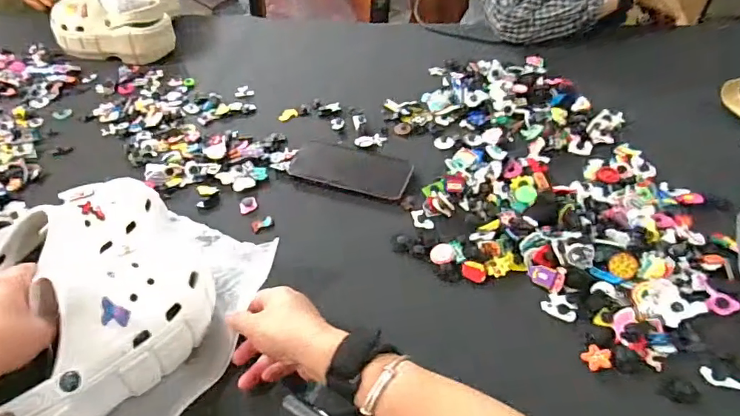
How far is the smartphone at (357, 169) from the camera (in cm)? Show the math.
Edges: (293, 156), (409, 184)
Real span across the view ~ 16.3 cm
Span in pixels = sqrt((409 - 293)**2 + (184 - 156)**2) = 119 px
Focal length ~ 500 px
Distance from the camera = focal length * real span / span in pixels = 500 * 16.3 / 119 = 68.5 cm
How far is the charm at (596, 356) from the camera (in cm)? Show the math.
Edges: (580, 357), (613, 357)
Real span across the view ~ 3.1 cm
Span in pixels = 613 - 580 = 33 px
Distance from the camera = focal length * real span / span in pixels = 500 * 3.1 / 33 = 47.0 cm
